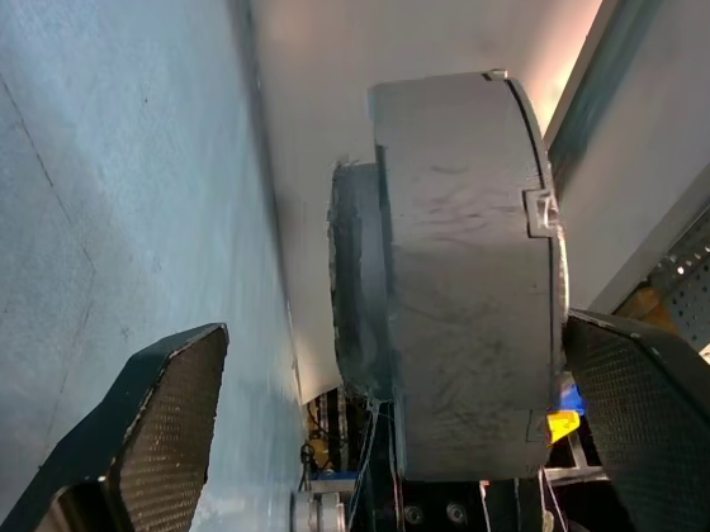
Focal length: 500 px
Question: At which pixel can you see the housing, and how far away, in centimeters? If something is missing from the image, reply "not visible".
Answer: (464,276), 8.5cm

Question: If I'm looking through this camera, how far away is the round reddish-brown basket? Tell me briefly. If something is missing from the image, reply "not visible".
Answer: not visible

